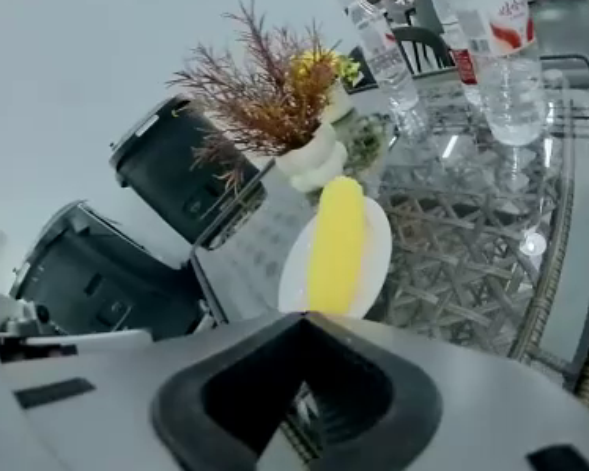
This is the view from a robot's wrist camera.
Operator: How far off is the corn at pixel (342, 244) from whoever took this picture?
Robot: 22 centimeters
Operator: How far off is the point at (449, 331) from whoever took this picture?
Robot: 16 centimeters
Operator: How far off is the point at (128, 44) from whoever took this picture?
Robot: 126 centimeters
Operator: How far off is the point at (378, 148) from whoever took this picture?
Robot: 37 centimeters
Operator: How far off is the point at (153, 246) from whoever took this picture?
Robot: 173 centimeters
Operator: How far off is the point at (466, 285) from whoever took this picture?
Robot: 17 centimeters
